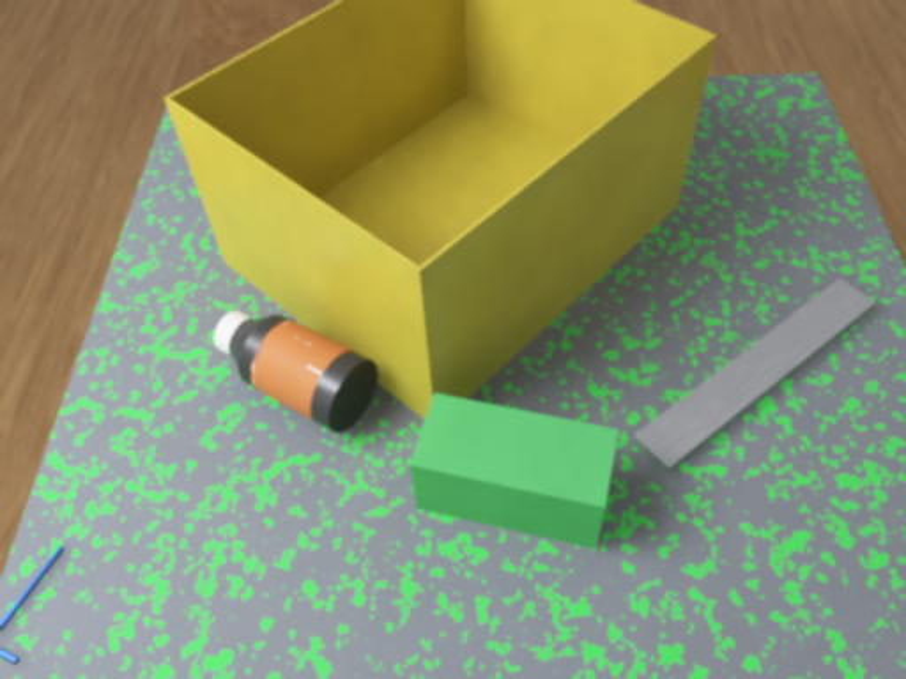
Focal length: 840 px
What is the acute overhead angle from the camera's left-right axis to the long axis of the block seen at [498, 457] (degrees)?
15 degrees
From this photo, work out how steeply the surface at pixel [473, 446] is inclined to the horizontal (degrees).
0 degrees
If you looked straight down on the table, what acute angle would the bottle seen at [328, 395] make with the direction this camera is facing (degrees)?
55 degrees
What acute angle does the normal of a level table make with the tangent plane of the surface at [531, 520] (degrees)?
0 degrees
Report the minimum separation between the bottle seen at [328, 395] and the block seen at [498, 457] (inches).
2 in
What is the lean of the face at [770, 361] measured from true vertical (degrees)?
90 degrees
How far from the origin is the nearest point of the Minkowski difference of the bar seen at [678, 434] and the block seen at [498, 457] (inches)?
1 in
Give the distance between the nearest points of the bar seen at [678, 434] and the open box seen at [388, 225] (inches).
4 in
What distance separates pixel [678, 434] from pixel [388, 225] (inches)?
11 in
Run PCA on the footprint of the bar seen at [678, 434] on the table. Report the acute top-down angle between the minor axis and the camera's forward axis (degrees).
38 degrees
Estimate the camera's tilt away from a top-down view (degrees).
38 degrees
